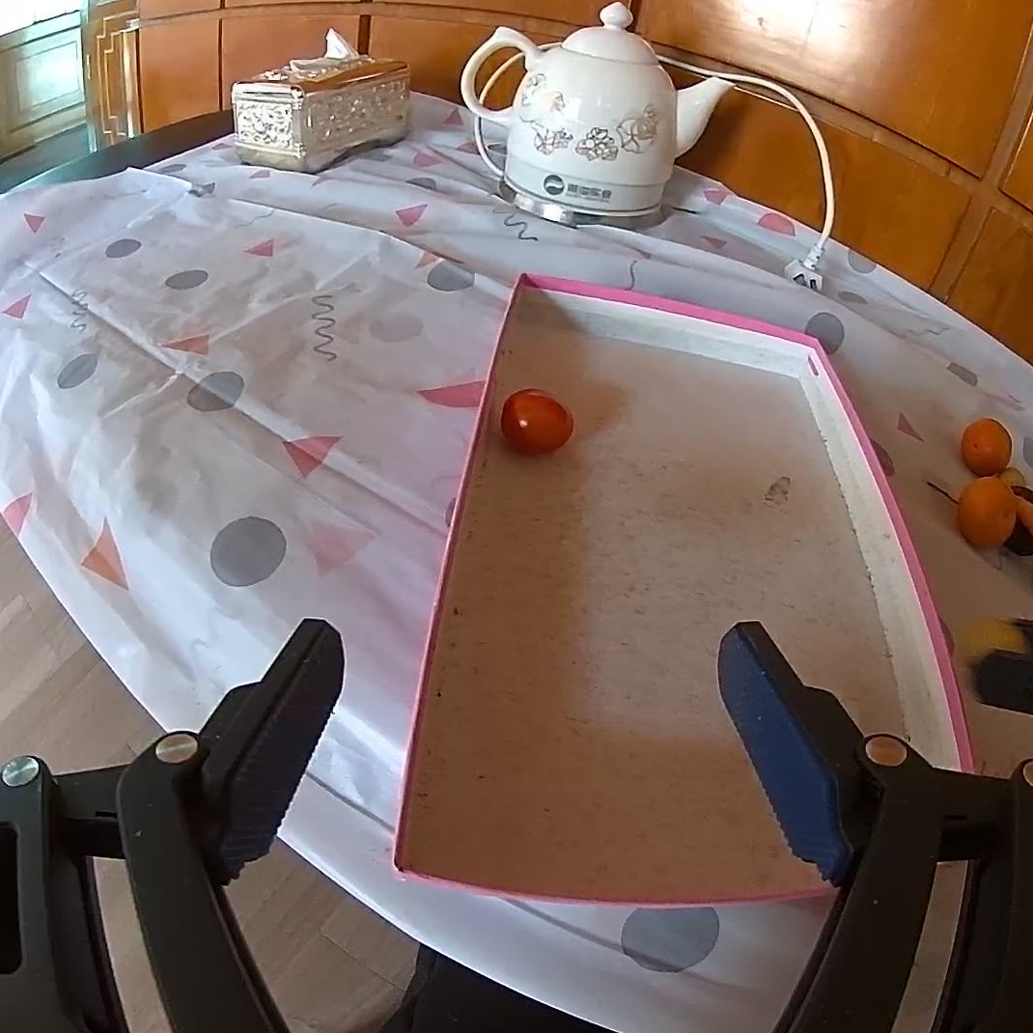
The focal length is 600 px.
Query: When handing tools across in bottom-to-top image order, which of the white kettle or the red tomato @ 536,423 passes over last?
Result: the white kettle
Query: If a flash went off at the camera, which object would its light reach first, the white kettle or the red tomato @ 536,423?
Result: the red tomato
Query: If a scanner read this picture from top to bottom, which of the white kettle or the red tomato @ 536,423 would get scanned last?
Result: the red tomato
Query: For the pink-rimmed tray @ 718,488 to come late in a sideways sweep across the picture, which side should the sweep start on, left or right?
Result: left
Query: Would the red tomato @ 536,423 need a longer hook than the white kettle to pull it in to the camera?
Result: no
